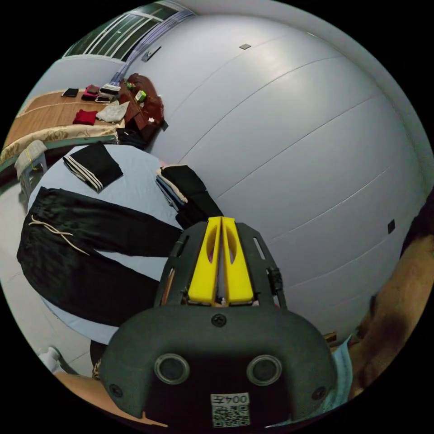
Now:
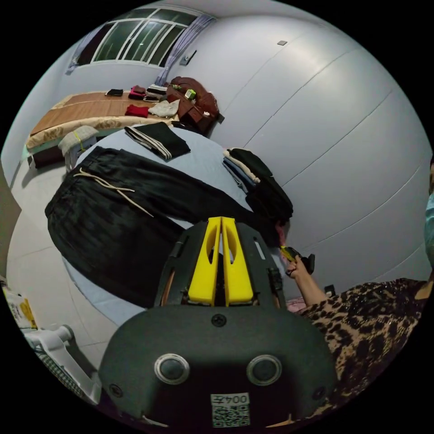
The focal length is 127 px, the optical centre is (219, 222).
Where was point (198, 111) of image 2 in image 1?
[143, 117]
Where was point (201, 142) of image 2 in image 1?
[137, 160]
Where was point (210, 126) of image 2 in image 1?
[153, 134]
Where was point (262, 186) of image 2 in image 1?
[189, 205]
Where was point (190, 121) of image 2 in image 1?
[135, 128]
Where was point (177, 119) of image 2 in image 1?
[123, 125]
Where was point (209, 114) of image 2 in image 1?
[153, 120]
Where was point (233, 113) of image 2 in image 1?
[178, 120]
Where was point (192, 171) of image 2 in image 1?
[123, 198]
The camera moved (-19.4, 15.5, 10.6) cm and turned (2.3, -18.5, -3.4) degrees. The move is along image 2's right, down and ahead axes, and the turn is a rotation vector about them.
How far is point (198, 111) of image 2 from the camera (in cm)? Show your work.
Same point in image 1: (143, 117)
Lens distortion: too large to triangulate
Depth ~ 131.1 cm
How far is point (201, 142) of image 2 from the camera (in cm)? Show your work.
Same point in image 1: (137, 160)
Lens distortion: too large to triangulate
Depth ~ 94.3 cm
